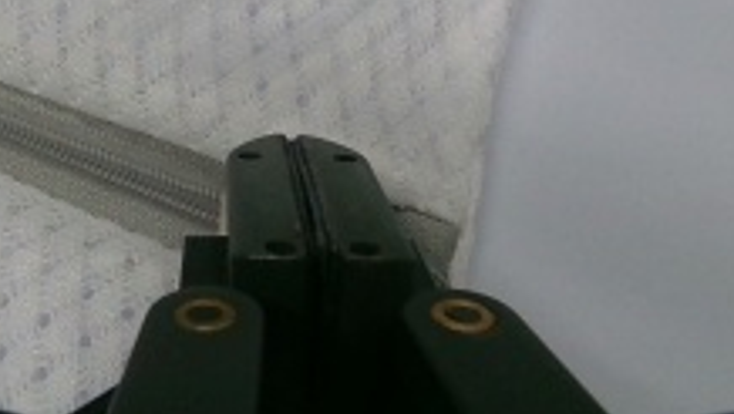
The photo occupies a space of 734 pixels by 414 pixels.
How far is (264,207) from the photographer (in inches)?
3.21

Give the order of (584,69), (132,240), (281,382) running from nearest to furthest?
(281,382) → (132,240) → (584,69)

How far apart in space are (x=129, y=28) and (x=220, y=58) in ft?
0.054

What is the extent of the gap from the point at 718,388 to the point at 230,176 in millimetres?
74

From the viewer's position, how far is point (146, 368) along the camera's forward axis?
5.8 centimetres

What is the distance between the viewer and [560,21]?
0.131 metres

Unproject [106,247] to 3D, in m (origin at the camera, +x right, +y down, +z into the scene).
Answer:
(-0.037, 0.006, 0.099)

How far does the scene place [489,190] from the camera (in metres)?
0.113

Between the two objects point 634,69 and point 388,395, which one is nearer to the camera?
point 388,395

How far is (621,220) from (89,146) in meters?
0.081

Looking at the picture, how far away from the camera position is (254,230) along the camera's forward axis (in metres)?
0.077

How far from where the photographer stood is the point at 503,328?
6.9 cm

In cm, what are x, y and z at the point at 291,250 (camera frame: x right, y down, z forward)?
(-0.8, 0.4, 7.5)

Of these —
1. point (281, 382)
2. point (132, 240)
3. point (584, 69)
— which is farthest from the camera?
point (584, 69)

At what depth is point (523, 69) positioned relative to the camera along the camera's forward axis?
0.416 feet

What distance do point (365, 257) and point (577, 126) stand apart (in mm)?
64

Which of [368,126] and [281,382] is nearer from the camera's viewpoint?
[281,382]

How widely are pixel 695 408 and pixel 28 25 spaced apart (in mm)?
115

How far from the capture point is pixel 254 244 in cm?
7.4

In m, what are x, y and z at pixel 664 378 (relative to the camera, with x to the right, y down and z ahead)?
(0.040, 0.024, 0.112)

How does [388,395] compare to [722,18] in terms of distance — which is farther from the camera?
[722,18]

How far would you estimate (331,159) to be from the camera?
93 millimetres
